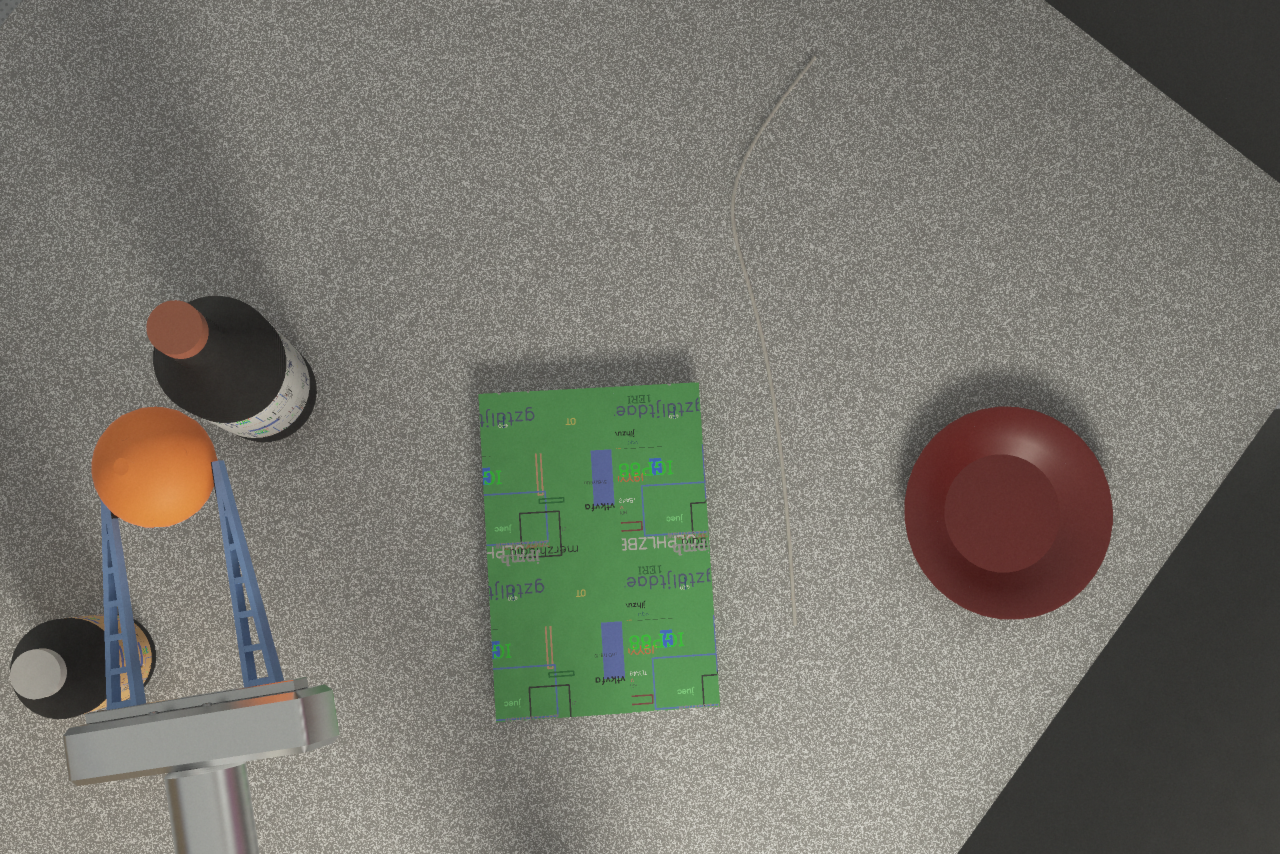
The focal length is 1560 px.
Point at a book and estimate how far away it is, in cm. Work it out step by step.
Location: (598, 551)
Edges: (589, 388), (608, 714)
Apparent size = √((608 - 589)² + (714 - 388)²) = 327 px
True size ≈ 23.7 cm
Depth = focal length × true size / apparent size = 1560 × 23.7 / 327 = 113.1 cm
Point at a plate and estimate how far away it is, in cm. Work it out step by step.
Location: (1008, 513)
Edges: (1009, 407), (1009, 619)
Apparent size = 619 - 407 = 212 px
True size ≈ 15.8 cm
Depth = focal length × true size / apparent size = 1560 × 15.8 / 212 = 116.3 cm
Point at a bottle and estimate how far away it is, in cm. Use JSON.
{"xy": [231, 367], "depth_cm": 92.2}
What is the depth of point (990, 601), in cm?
115.7
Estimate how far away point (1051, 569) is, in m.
1.169
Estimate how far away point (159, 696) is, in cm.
112.0
